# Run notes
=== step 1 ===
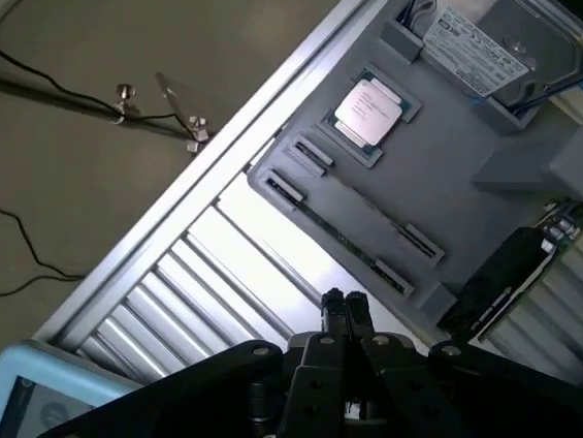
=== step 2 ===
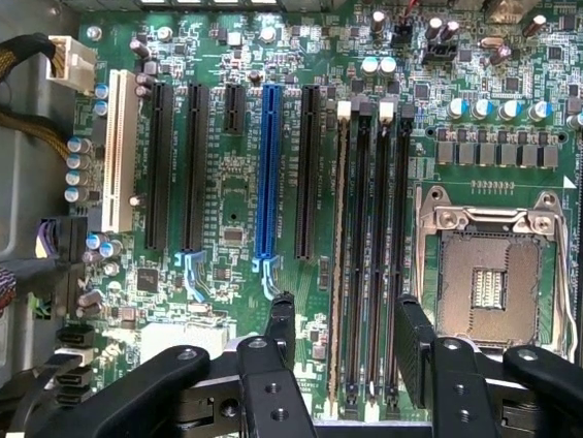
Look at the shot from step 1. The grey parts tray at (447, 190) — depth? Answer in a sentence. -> As far as I can tell, the grey parts tray at (447, 190) is 32.3 cm from the camera.
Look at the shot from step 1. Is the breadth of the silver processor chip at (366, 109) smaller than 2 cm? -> No
